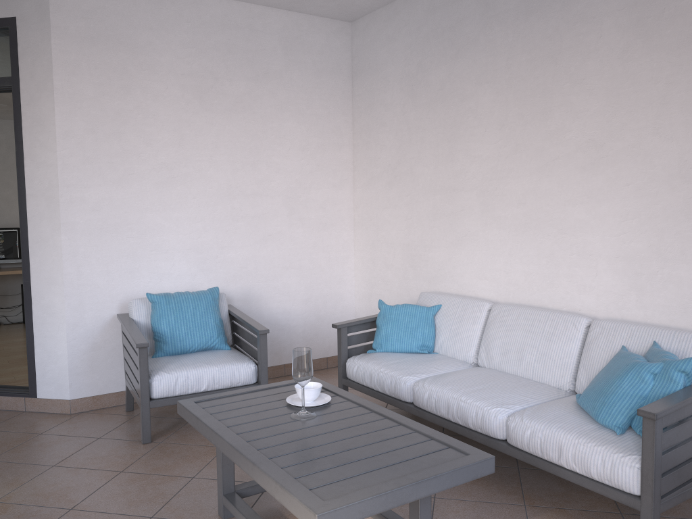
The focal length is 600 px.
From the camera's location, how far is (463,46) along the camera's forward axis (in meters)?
3.95

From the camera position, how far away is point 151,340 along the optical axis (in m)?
3.94

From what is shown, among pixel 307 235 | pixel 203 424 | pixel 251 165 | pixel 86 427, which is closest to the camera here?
pixel 203 424

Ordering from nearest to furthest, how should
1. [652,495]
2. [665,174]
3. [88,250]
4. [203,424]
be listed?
[652,495], [203,424], [665,174], [88,250]

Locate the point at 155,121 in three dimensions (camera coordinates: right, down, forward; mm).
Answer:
(-1334, -966, 4188)

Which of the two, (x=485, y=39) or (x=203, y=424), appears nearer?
(x=203, y=424)

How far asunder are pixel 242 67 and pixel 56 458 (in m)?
2.93

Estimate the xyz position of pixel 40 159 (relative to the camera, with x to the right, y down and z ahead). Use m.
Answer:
(-1.98, -0.65, 3.89)

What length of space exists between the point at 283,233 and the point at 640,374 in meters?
2.97

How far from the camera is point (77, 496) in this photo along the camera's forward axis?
2.82m

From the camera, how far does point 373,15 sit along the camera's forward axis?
187 inches

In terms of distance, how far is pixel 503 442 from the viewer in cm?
278

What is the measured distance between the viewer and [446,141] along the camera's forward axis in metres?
4.13

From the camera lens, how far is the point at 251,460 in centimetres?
205

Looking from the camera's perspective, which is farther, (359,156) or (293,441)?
(359,156)

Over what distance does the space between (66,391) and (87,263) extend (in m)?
0.87

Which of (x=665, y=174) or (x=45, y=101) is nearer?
(x=665, y=174)

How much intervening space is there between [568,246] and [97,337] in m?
3.07

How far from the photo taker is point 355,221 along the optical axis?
511 centimetres

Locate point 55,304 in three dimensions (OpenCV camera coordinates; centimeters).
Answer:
(-191, 30, 395)

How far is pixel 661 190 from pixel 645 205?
11 centimetres

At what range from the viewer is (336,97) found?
4.98 m

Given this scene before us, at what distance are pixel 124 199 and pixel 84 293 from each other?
0.69 m
